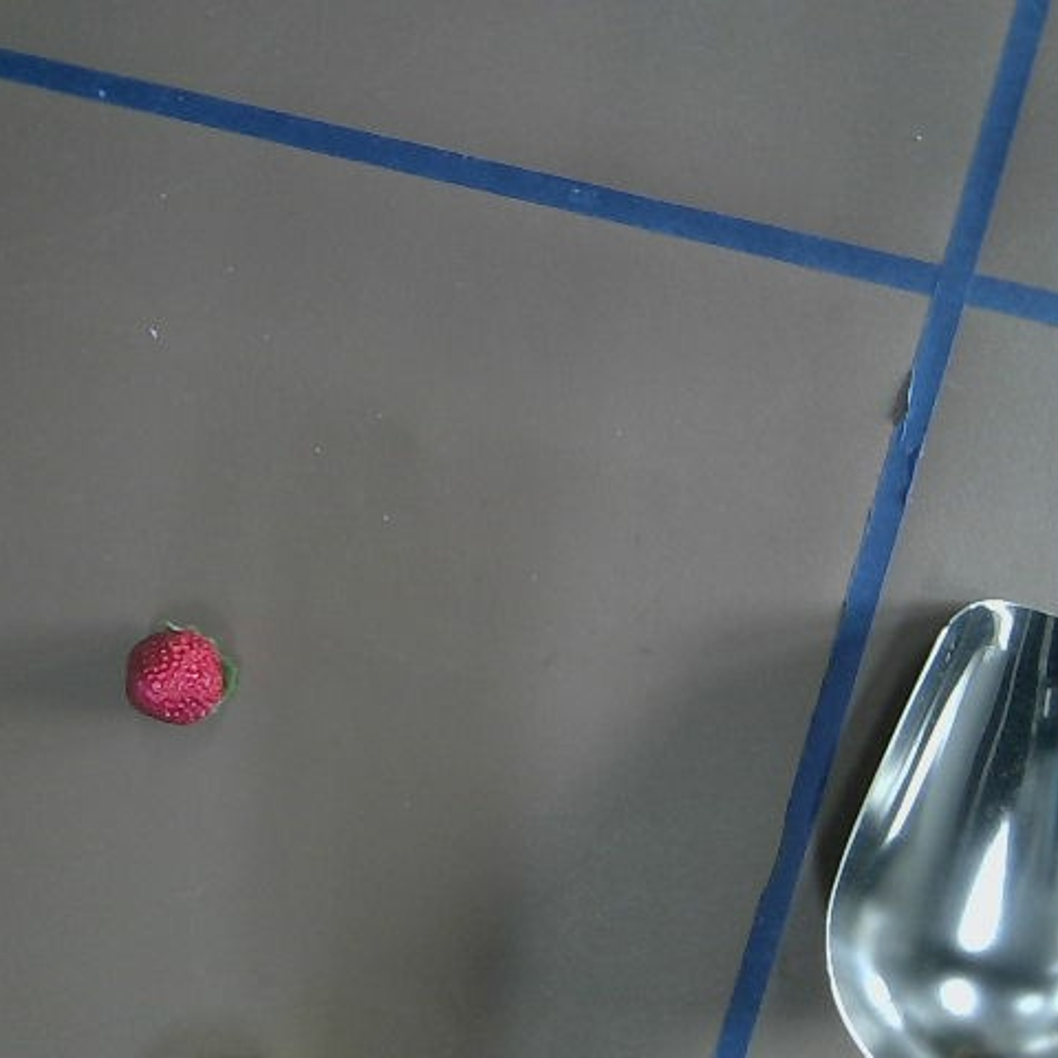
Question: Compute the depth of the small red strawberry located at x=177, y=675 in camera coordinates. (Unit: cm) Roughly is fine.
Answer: Around 33cm

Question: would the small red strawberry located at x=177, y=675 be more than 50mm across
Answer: No

